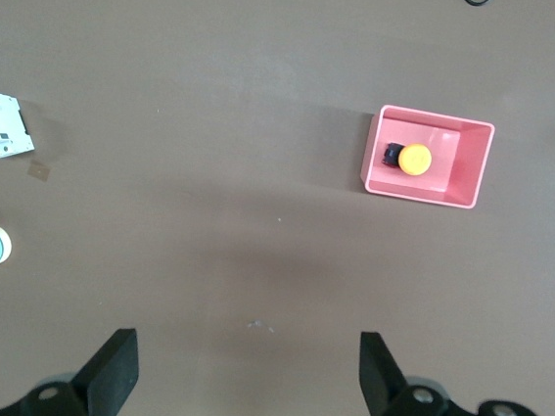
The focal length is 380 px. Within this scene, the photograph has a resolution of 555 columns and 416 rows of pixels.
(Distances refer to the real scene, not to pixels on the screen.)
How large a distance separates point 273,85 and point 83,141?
0.920 feet

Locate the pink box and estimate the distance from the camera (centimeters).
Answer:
(461,163), 52.0 centimeters

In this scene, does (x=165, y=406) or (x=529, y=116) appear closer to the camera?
(x=529, y=116)

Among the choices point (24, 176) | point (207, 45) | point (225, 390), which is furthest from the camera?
point (225, 390)

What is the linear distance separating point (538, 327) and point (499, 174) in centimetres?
25.6

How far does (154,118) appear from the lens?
52.8 centimetres

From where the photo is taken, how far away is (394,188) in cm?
51.6

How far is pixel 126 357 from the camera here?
140 millimetres

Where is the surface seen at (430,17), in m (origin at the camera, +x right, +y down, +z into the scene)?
(0.206, -0.258, 0.503)

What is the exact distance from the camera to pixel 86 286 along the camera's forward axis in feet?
1.889

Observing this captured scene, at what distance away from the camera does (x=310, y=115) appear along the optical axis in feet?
1.732

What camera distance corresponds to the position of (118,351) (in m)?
0.132

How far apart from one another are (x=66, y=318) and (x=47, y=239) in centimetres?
12.8

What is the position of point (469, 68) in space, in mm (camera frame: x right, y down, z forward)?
(265, -193, 516)

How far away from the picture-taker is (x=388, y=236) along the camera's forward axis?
0.562 metres

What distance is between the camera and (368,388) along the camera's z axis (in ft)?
0.442

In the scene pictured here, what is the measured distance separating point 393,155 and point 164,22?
356mm

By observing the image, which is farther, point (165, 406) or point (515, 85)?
point (165, 406)
